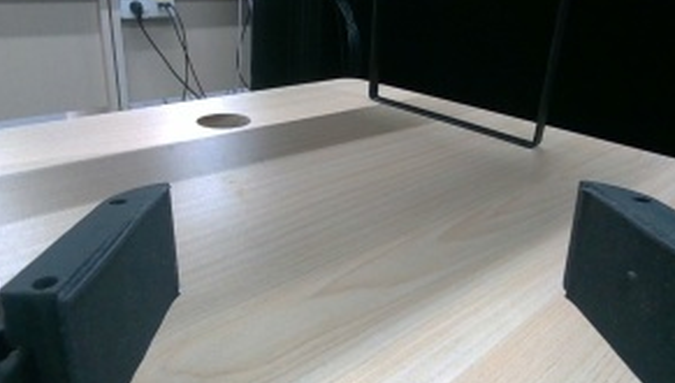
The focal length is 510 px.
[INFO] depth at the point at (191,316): 219 millimeters
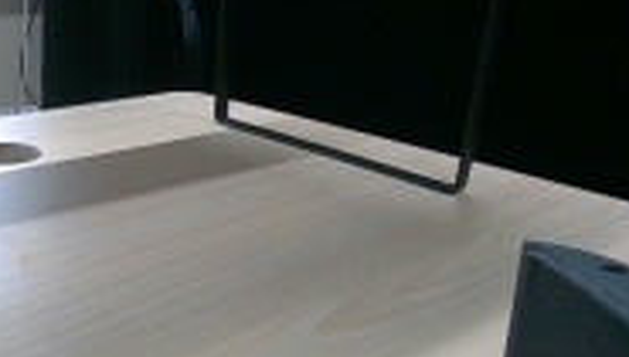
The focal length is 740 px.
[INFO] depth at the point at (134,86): 1508 millimeters
